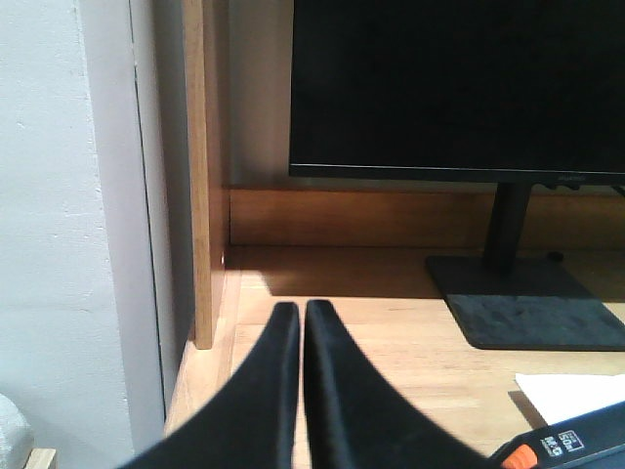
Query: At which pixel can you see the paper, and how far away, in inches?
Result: (571, 394), 15.9 inches
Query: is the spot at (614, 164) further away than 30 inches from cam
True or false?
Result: False
